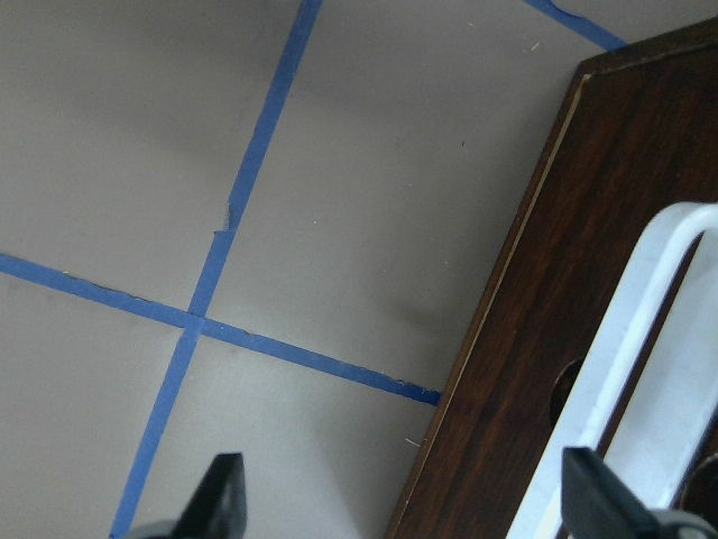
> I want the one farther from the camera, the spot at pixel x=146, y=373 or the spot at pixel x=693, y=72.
spot at pixel x=146, y=373
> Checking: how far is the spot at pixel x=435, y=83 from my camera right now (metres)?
0.296
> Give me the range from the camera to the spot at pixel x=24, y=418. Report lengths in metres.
0.284
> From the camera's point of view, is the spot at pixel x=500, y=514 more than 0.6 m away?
No.
